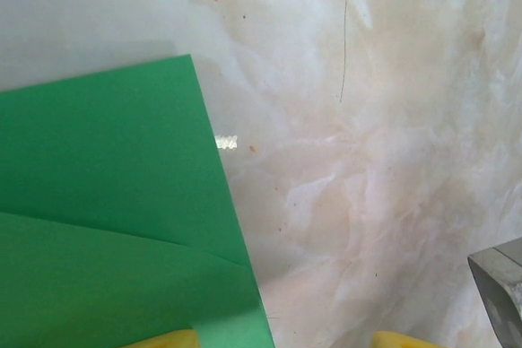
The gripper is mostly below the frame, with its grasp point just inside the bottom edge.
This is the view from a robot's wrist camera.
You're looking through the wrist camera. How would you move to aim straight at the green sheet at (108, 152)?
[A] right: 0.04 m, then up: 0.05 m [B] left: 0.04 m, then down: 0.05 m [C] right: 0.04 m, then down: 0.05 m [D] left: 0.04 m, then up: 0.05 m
D
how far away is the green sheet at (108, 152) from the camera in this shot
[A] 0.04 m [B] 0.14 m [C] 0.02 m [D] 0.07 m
D
